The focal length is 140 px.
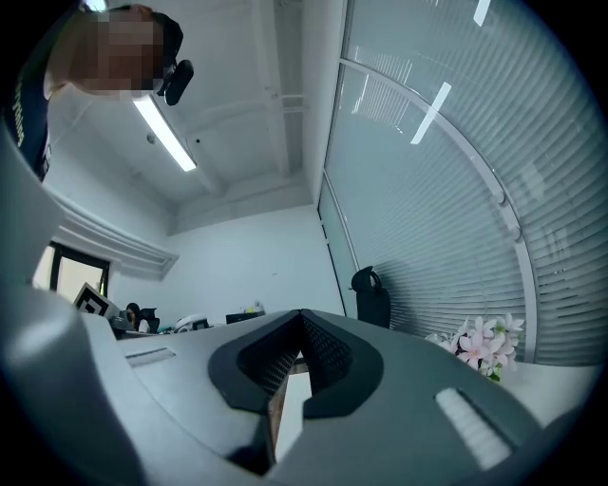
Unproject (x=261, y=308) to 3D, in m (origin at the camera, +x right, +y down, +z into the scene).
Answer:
(-0.606, 1.023, 1.960)

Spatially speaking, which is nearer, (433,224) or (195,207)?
(433,224)

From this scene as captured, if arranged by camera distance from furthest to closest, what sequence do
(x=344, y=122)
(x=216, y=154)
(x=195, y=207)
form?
1. (x=195, y=207)
2. (x=216, y=154)
3. (x=344, y=122)

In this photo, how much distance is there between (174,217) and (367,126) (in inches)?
150.47

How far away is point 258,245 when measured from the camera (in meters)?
2.31

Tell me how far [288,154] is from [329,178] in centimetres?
154.6

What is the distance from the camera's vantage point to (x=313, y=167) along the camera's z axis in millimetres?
1997

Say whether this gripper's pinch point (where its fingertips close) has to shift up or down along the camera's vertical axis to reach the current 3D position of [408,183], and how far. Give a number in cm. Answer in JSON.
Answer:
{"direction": "up", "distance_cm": 30.4}

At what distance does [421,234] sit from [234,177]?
319.9 cm

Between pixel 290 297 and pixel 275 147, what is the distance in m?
2.50

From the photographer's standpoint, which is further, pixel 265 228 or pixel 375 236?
pixel 265 228

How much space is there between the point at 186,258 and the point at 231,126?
2.40m

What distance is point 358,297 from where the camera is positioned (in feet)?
3.48

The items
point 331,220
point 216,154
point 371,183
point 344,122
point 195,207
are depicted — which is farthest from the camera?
point 195,207

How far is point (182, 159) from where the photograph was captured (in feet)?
4.60

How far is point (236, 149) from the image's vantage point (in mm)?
2146

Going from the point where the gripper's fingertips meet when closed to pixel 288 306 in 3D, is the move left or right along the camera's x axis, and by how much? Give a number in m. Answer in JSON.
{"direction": "left", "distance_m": 0.207}

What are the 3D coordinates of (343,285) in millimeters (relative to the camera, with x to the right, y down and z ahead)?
(548, 611, 1844)

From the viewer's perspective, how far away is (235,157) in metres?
2.28

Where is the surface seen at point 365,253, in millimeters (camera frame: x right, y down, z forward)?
(497, 111, 1084)

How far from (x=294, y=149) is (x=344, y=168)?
1.87 metres

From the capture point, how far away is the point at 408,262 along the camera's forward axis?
0.63 metres

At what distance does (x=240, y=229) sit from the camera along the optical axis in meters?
2.41

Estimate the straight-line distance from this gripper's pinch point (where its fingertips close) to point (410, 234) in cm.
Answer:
71.1

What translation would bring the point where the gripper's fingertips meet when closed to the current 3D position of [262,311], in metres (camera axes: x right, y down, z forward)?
(-0.567, 0.979, 1.785)

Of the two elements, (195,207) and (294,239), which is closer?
(294,239)

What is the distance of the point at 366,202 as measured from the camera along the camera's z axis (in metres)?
0.92
